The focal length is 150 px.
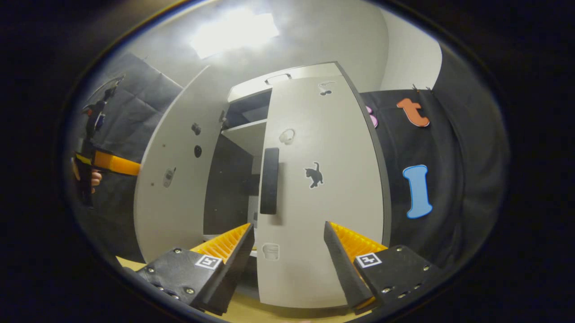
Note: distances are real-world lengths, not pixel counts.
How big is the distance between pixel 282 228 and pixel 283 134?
239 millimetres

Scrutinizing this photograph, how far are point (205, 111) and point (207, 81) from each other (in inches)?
6.42

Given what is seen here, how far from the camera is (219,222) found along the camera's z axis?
446mm

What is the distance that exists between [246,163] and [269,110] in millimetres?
359

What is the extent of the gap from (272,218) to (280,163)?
0.131 m

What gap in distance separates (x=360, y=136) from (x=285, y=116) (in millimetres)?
200

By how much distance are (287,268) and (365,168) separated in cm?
26.1

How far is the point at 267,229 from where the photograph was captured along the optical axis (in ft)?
0.841

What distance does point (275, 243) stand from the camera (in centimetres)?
23.9

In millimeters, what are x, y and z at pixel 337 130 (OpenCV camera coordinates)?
(107, -86, 293)

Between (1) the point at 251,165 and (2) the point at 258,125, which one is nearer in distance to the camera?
(2) the point at 258,125

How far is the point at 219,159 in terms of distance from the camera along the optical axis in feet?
1.652

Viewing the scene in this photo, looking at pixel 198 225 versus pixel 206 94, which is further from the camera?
pixel 206 94

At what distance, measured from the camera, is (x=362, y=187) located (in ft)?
0.750

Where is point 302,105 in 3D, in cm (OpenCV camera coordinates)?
(3.8, -18.4, 36.0)

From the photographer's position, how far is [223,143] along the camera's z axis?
536 millimetres

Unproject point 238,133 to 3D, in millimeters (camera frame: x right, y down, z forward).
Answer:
(-201, -144, 539)

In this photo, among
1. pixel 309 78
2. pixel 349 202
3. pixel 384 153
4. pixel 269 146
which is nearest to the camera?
pixel 349 202

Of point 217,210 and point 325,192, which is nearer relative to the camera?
point 325,192

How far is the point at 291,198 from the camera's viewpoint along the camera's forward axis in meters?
0.268

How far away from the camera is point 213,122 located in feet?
1.526

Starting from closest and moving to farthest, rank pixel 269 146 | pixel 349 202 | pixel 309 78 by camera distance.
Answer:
1. pixel 349 202
2. pixel 269 146
3. pixel 309 78

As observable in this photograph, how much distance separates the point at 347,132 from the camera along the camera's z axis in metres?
0.281
